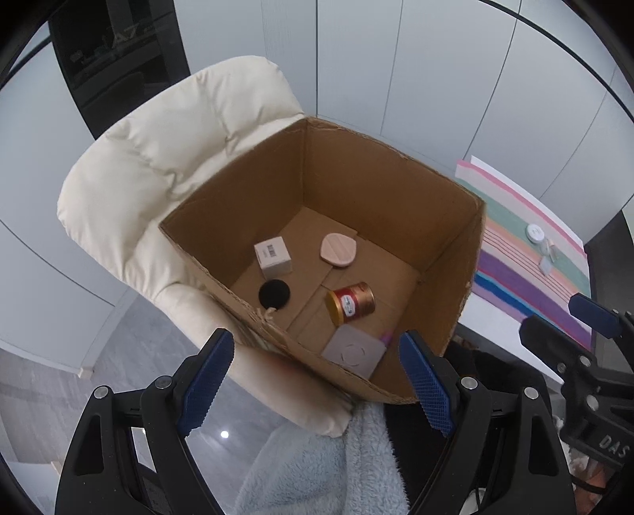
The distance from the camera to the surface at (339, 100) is 113.6 centimeters.
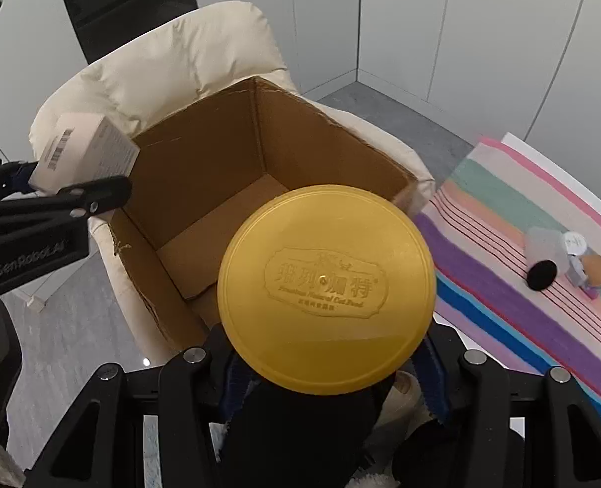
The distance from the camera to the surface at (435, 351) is 8.1 centimeters.
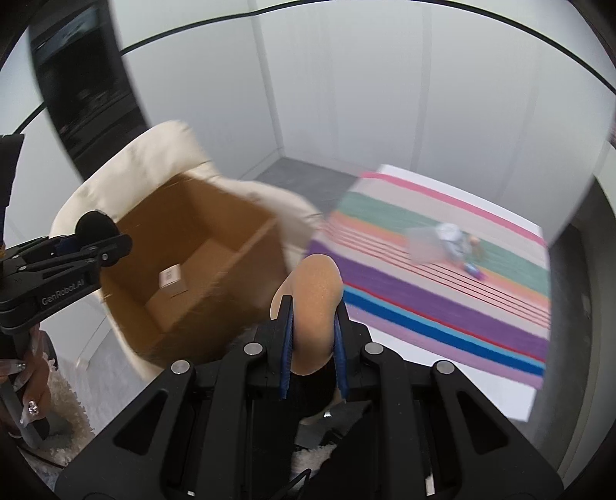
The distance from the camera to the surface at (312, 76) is 101.0 centimeters.
